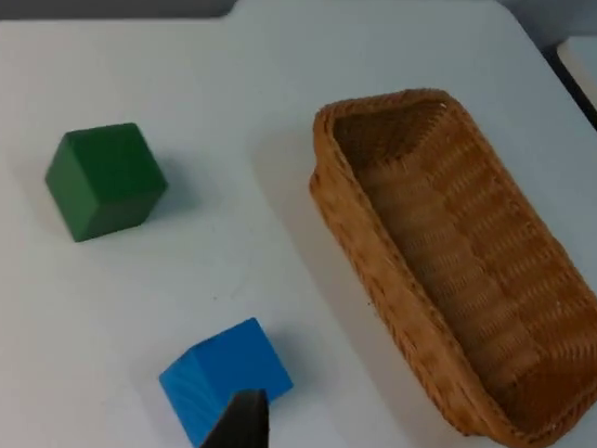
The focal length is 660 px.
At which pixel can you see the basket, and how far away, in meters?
[459,265], 0.602 meters

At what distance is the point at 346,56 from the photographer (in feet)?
2.263

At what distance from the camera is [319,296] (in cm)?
50.1

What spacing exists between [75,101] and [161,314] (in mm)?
171

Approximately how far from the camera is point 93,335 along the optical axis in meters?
0.396

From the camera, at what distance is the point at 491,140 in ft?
2.458

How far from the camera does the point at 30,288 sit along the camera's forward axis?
392 mm

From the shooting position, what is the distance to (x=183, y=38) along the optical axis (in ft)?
1.893

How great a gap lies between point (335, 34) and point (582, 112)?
1.378 ft

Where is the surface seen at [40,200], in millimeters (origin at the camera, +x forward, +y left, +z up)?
(426, 164, 15)

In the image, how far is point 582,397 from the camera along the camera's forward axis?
0.494 m

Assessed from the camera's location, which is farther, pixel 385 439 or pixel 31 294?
pixel 385 439

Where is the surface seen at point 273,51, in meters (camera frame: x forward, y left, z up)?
(0.633, 0.023, 0.162)

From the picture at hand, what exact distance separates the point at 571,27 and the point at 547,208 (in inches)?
19.89

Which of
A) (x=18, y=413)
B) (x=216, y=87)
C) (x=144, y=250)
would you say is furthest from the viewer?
(x=216, y=87)

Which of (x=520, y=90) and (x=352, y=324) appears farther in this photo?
(x=520, y=90)

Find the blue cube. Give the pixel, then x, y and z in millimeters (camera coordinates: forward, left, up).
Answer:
[224, 379], at (368, 41, -86)

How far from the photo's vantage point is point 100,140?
0.412m

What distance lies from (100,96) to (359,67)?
0.293m
